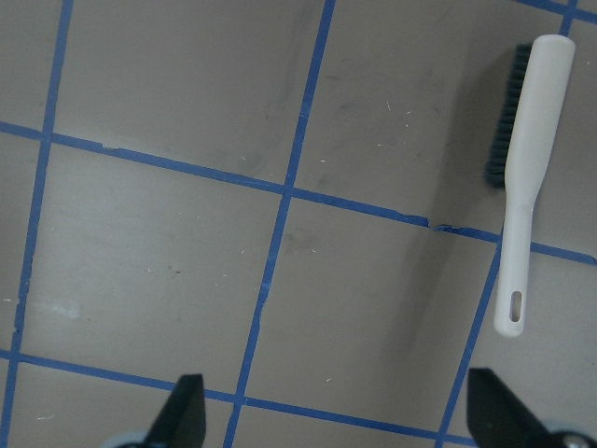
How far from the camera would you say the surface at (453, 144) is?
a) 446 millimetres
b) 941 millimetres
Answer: a)
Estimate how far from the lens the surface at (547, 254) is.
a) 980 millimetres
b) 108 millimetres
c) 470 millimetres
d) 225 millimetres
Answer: c)
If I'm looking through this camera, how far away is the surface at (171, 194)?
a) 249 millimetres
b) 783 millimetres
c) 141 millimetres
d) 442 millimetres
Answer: d)
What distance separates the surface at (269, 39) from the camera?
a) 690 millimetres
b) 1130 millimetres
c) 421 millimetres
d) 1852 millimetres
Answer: c)
